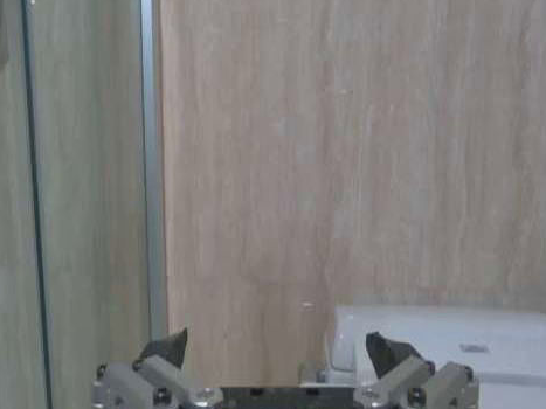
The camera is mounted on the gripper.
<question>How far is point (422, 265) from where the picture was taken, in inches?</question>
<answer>34.8 in.</answer>
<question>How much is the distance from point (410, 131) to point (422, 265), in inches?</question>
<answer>9.2 in.</answer>
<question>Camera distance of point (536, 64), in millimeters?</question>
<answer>879 mm.</answer>
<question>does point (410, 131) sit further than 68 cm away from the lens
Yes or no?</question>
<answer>Yes.</answer>
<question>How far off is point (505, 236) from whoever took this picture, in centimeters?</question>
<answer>89.0 cm.</answer>
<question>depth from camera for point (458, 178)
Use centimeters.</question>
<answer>87.9 cm.</answer>
